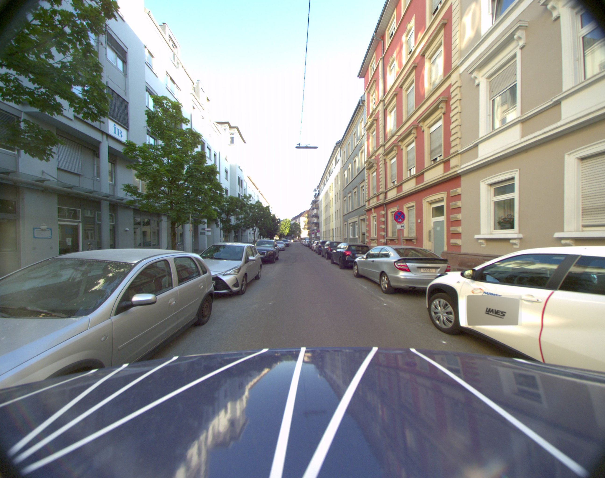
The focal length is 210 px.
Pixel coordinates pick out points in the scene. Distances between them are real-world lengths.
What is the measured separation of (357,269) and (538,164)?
608 cm

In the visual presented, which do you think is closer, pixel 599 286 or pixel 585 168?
pixel 599 286

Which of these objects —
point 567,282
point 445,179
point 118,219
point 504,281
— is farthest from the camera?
point 118,219

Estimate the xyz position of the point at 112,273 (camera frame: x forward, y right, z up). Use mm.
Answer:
(2603, -2338, -391)

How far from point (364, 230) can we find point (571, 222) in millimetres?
16999

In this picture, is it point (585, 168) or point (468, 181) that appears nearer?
point (585, 168)

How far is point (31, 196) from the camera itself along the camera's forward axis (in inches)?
314

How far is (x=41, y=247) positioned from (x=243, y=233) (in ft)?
108

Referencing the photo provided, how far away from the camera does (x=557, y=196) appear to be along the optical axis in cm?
552

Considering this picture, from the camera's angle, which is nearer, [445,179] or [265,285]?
[265,285]

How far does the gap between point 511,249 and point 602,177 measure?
2.54 metres

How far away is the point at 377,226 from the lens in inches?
679

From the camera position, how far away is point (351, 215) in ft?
84.9

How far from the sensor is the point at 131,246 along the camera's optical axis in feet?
41.8

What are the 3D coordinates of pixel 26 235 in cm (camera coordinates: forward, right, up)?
(778, -1016, 23)

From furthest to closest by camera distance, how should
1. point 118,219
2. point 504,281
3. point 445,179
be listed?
1. point 118,219
2. point 445,179
3. point 504,281

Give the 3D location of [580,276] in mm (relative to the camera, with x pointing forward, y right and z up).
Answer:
(1979, 2581, -325)

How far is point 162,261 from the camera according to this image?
3.52 m

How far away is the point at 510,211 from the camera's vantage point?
7516 millimetres

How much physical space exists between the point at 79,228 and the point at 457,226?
1910cm

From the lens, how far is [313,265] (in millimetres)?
13881

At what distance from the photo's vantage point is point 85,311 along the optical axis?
2.08m

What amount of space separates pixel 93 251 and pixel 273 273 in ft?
29.2
